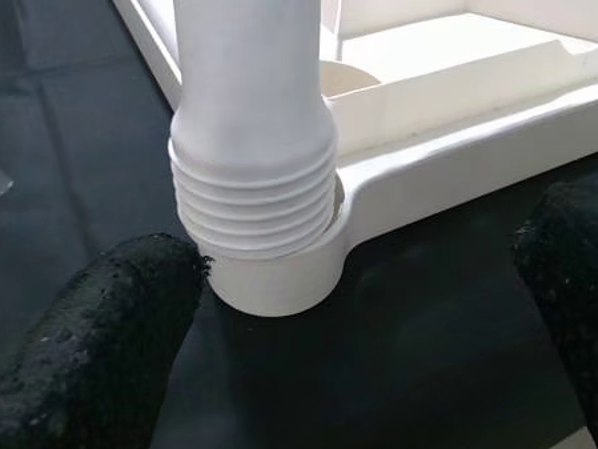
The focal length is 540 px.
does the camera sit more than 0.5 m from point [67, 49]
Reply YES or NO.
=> NO
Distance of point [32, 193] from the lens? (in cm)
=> about 24.5 cm
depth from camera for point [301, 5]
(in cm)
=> about 12.5 cm
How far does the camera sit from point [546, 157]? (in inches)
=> about 8.4 in
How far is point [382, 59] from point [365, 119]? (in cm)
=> about 10.0 cm
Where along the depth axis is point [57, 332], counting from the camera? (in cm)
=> about 6.7 cm
